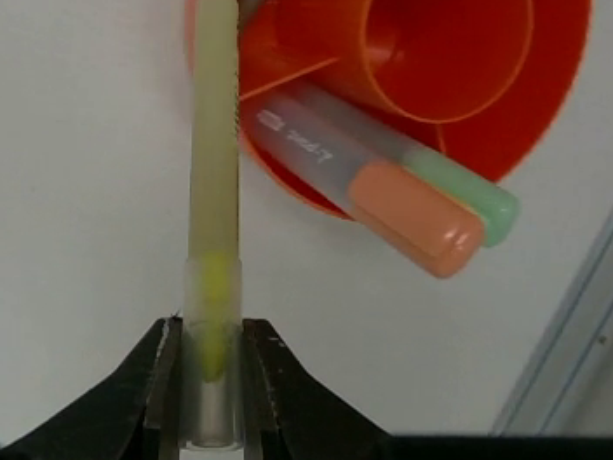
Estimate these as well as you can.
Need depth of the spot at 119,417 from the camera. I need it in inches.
3.4
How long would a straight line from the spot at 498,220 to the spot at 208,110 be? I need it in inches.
5.5
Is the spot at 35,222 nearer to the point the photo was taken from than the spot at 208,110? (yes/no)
No.
